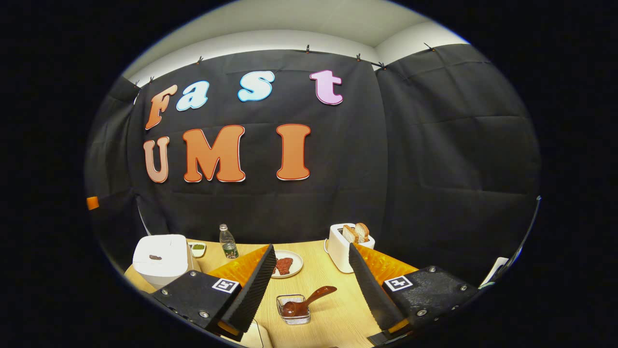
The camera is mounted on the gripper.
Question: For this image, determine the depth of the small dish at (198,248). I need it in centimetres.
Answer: about 56.5 centimetres

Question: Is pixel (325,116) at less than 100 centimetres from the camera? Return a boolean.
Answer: true

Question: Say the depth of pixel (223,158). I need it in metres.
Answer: about 0.673 metres

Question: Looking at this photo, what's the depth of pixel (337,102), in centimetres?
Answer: about 76.0 centimetres

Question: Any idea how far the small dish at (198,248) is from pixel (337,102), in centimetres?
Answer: about 117.5 centimetres

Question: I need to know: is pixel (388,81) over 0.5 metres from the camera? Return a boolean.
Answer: true

